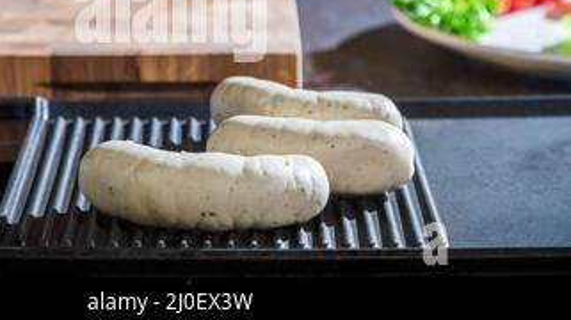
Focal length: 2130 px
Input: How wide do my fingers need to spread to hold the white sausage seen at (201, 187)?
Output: About 0.04m
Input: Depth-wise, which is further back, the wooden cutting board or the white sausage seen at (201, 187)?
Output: The wooden cutting board
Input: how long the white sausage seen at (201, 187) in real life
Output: About 0.13m
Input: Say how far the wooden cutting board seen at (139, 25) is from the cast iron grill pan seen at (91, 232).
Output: About 0.32m
